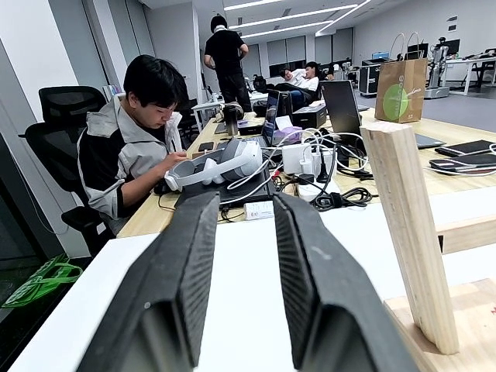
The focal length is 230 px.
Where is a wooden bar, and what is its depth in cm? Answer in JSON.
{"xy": [390, 141], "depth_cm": 15.8}
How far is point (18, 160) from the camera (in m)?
1.245
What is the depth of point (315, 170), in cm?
60.2
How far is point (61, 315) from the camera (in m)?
0.349
